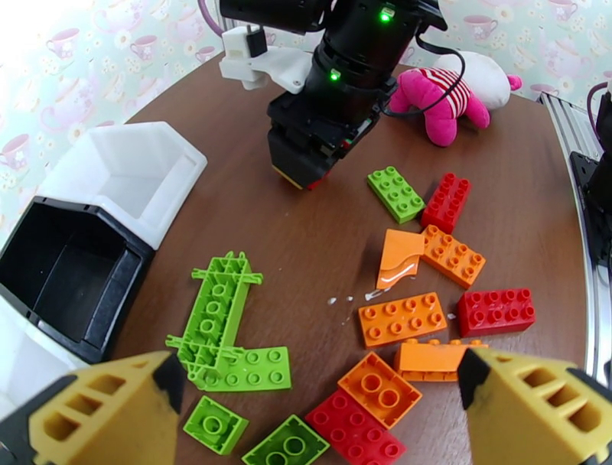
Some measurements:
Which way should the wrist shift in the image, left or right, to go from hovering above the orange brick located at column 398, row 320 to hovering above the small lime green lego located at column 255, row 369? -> Left
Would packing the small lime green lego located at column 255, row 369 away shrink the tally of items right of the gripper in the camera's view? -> No
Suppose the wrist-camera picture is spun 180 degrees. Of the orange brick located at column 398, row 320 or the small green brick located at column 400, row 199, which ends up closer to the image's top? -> The orange brick
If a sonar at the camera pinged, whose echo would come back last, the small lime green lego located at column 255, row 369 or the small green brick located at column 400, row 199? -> The small green brick
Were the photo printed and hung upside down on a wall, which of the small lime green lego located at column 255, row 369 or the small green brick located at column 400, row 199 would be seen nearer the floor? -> The small green brick
